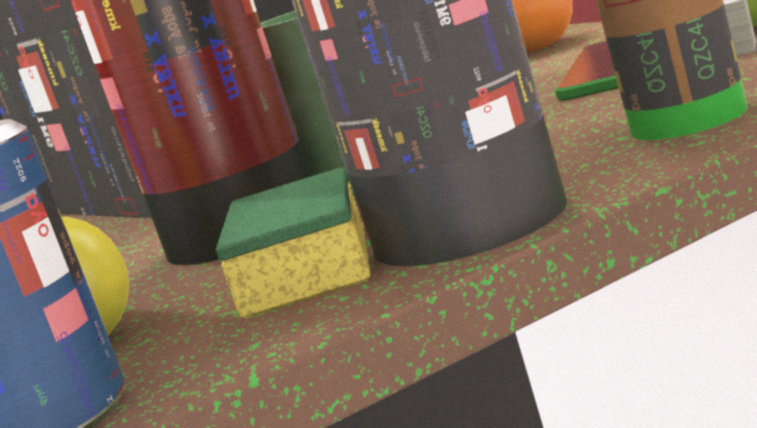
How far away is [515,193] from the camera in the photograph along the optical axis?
476 millimetres

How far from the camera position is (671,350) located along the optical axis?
1910 millimetres

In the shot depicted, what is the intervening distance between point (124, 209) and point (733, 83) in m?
0.414

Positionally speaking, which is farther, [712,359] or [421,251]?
[712,359]

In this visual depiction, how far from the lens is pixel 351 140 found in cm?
48.4

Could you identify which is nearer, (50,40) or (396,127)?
(396,127)

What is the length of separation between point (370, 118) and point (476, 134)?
4.3 cm

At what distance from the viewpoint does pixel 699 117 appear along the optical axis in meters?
0.551

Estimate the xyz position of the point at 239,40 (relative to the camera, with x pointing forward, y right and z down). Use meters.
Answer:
(0.587, -0.069, -0.087)

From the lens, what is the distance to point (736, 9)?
2.241ft

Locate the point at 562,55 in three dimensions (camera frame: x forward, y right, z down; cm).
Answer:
(88.1, 13.8, -11.9)

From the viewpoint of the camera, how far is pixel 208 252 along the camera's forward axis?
0.598 metres

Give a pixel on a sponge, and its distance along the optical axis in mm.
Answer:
(293, 243), 479 mm

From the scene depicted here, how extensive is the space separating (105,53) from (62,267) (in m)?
0.199

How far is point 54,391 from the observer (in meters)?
0.403

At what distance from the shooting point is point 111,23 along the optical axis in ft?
1.879

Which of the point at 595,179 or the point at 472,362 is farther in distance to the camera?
the point at 472,362

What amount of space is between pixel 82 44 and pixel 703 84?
389mm
